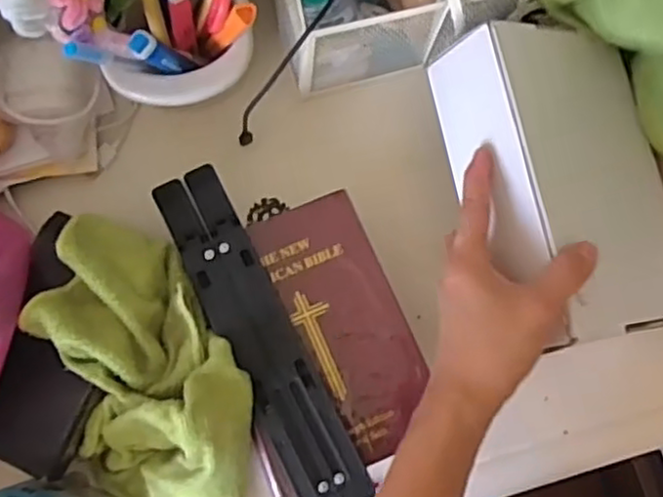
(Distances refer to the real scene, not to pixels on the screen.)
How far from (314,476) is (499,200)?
0.202 metres

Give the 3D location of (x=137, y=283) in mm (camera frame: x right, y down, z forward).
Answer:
(-123, 22, 435)

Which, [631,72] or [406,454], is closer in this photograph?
[406,454]

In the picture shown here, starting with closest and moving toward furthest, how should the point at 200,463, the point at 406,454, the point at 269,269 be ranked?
the point at 406,454 < the point at 200,463 < the point at 269,269

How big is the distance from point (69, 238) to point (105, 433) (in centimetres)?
12.3

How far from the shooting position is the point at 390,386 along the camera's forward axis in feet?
1.472

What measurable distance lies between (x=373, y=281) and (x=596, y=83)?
20.0cm

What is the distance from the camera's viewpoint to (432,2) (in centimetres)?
46.0

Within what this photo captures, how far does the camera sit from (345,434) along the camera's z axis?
0.431 m

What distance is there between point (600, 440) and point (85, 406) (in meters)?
0.349

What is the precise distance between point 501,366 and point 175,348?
0.201m

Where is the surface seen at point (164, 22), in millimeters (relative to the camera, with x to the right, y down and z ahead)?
(-113, -153, 460)

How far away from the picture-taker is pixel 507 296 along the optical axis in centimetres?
38.0

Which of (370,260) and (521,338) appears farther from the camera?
(370,260)

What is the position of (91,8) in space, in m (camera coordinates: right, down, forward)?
(-0.143, -0.143, 0.403)

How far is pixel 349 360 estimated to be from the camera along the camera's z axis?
17.60 inches

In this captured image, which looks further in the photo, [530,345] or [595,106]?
[595,106]

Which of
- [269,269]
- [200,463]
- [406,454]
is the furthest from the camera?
[269,269]

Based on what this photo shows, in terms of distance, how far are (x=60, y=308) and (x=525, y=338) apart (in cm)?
27.2

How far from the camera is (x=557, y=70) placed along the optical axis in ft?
1.501

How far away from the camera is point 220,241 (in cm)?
44.7

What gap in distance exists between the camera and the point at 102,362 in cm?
41.2

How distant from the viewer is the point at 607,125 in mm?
464
